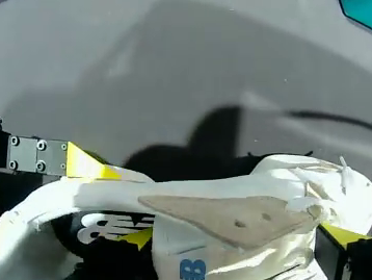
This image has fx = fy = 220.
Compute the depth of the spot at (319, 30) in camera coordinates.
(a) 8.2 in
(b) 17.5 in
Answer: a
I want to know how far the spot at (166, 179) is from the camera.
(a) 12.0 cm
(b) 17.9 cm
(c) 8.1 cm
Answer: b
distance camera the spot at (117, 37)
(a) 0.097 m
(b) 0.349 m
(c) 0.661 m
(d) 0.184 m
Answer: d
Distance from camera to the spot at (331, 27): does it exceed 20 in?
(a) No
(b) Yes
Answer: a
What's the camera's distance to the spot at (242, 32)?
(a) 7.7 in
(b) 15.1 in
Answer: a
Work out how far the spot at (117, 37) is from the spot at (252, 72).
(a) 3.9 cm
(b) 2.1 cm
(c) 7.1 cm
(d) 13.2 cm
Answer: d
